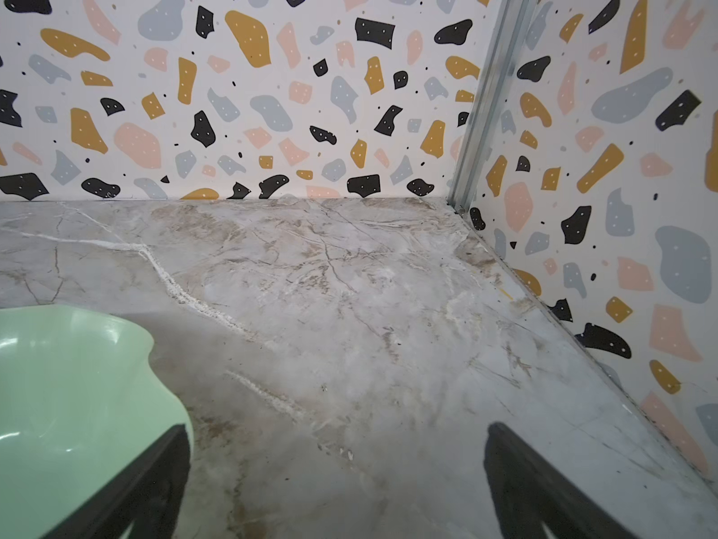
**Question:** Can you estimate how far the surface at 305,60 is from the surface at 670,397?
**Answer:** roughly 51 cm

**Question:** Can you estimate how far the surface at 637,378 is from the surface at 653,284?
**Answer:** roughly 8 cm

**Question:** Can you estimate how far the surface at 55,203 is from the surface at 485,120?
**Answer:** roughly 61 cm

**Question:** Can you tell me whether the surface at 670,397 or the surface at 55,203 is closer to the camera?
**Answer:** the surface at 670,397

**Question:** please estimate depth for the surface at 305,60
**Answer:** roughly 39 cm

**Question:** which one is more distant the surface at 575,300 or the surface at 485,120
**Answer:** the surface at 485,120

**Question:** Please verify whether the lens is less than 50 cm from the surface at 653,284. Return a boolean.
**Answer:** true

